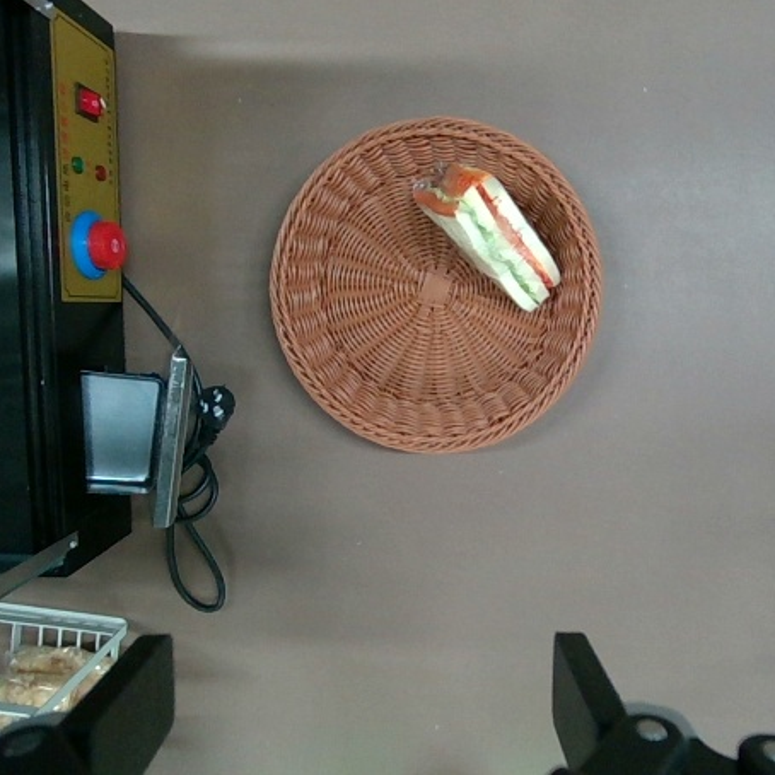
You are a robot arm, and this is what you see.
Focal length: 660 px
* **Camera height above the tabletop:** 641 millimeters.
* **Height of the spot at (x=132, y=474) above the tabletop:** 63 millimeters.
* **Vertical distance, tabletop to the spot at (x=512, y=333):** 18 millimeters.
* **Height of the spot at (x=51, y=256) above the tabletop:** 125 millimeters.
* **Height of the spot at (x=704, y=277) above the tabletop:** 0 millimeters.
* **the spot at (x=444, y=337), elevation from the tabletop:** 17 millimeters.
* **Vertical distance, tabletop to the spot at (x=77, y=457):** 89 millimeters.
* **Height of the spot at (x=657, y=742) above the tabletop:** 539 millimeters.
